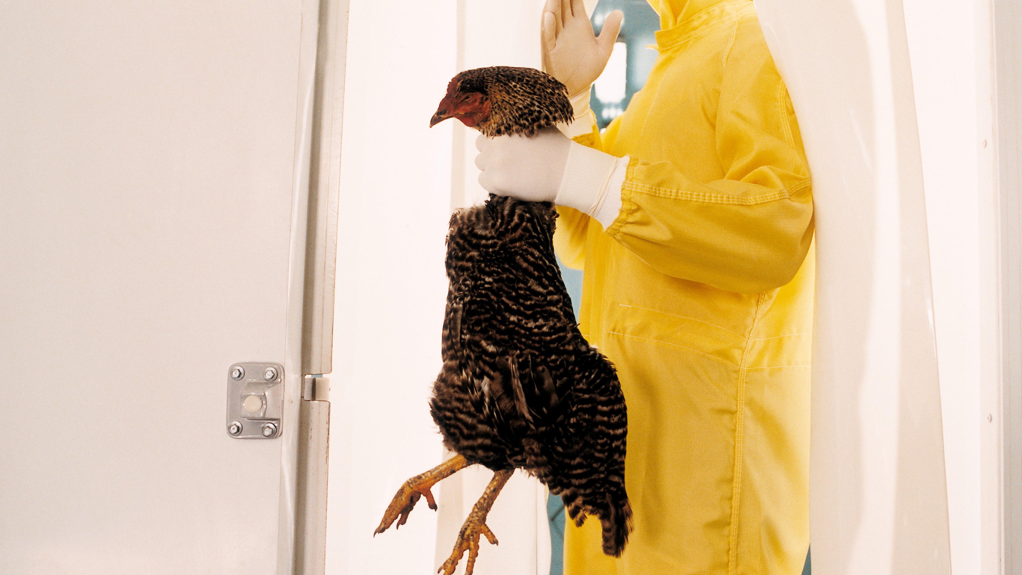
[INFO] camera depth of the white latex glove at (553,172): 103.6 centimetres
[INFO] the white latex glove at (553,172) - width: 8.6 centimetres
